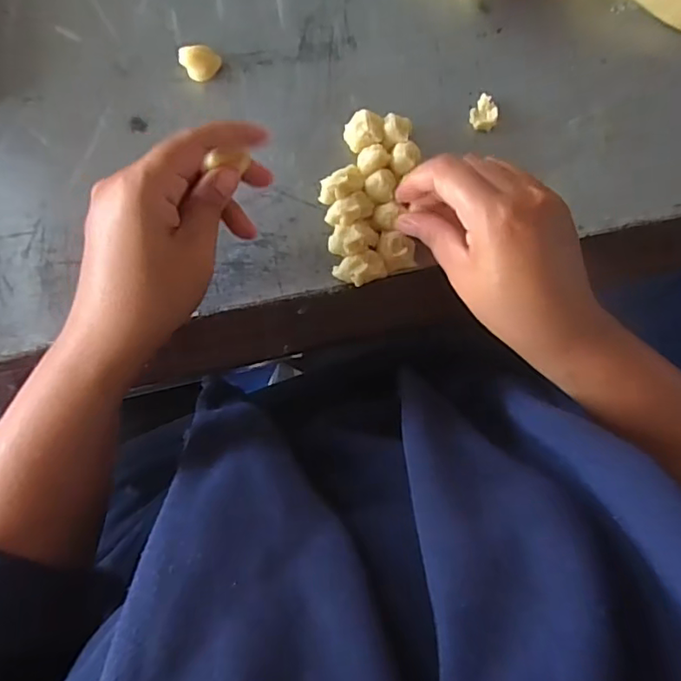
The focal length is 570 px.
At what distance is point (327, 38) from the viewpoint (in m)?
0.376

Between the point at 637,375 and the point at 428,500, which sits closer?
the point at 428,500

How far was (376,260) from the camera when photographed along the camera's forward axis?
36.7 cm

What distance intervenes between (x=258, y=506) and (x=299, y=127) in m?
0.244

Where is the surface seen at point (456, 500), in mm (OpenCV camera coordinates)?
(51, 69, 249)

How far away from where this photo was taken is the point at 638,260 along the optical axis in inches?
49.78

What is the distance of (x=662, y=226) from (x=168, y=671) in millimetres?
1368

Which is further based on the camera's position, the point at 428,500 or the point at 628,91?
the point at 628,91

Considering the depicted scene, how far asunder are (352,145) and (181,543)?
0.261 meters

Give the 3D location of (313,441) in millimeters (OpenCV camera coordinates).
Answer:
(-15, 57, 328)

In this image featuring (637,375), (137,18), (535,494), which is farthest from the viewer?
(137,18)

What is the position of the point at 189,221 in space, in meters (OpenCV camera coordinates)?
(-0.078, -0.062, 0.298)

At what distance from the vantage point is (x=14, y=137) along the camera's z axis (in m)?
0.361

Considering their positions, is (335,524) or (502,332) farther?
(502,332)

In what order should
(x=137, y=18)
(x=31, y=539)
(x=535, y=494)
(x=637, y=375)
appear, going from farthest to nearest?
(x=137, y=18)
(x=637, y=375)
(x=31, y=539)
(x=535, y=494)

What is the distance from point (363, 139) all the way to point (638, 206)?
20.1 cm

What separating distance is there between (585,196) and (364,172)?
0.158 m

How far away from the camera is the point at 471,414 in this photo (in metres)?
0.326

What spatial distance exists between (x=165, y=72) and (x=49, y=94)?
2.83 inches

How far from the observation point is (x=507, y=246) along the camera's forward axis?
0.943 feet

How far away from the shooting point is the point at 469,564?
0.214 metres

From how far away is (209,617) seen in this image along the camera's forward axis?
0.201 metres

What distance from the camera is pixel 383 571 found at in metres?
0.230
